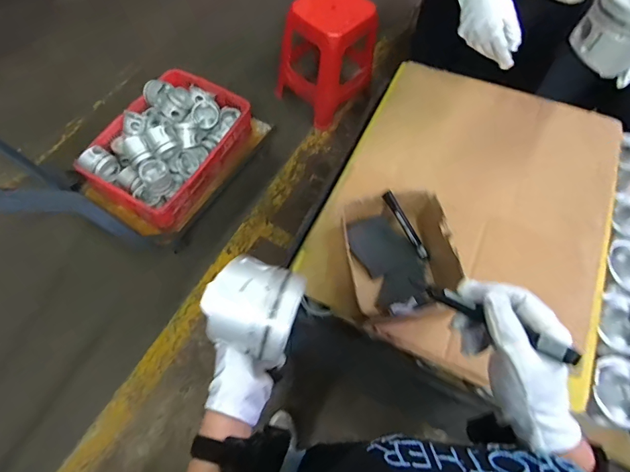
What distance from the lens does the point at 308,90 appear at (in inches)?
70.00

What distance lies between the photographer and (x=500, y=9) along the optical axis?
2.407 ft

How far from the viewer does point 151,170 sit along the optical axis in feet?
4.50

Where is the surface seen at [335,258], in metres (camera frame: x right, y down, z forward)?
(0.033, 0.040, 0.711)

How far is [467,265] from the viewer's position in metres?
0.74

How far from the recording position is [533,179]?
78.9 centimetres

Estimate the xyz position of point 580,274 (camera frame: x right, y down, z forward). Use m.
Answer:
(0.447, 0.065, 0.720)

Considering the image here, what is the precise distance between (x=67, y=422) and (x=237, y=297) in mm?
1789

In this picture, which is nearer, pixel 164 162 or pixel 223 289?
pixel 223 289

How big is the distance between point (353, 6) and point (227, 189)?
88.7cm

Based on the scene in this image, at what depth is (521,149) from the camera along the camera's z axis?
82.9cm

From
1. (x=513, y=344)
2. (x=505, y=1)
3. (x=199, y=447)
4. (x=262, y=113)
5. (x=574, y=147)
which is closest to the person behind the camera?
(x=513, y=344)

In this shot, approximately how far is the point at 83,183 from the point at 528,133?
151.2 cm

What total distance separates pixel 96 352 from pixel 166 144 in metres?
1.02

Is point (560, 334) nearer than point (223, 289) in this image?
Yes

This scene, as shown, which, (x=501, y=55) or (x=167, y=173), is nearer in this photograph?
(x=501, y=55)

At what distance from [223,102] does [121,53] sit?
3.838ft

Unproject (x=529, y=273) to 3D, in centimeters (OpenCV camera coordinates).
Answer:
(36.8, 6.6, 72.7)

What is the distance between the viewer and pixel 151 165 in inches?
54.02

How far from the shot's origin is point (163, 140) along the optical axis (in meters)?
1.32

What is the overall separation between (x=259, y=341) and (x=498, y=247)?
20.01 inches

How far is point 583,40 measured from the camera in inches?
26.03

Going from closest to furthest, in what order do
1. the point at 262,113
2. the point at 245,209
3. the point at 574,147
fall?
1. the point at 574,147
2. the point at 245,209
3. the point at 262,113
